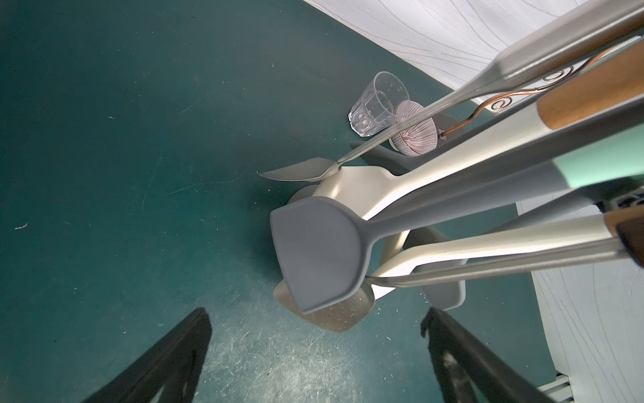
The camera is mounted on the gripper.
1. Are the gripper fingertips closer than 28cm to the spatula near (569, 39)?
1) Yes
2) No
1) Yes
